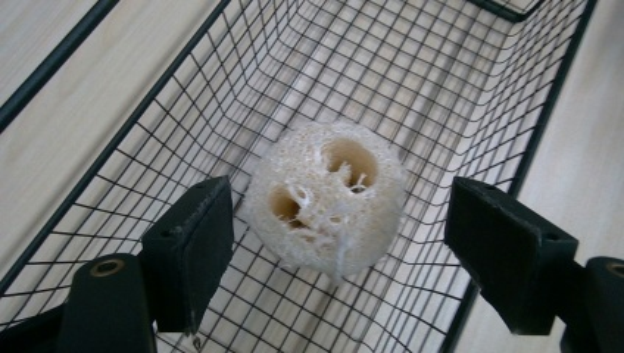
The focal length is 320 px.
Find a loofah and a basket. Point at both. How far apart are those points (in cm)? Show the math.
Loofah: pixel (325, 196), depth: about 11.7 cm
Basket: pixel (440, 71), depth: about 22.5 cm
Difference in the image plane: about 11.8 cm
Depth difference = 22.5 - 11.7 = 10.8 cm
Straight-line distance = sqrt(difference in the image plane^2 + depth difference^2) = sqrt(11.8^2 + 10.8^2) = 16.0 cm
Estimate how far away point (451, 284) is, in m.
0.191
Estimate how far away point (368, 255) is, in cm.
11.3
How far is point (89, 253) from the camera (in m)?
0.187
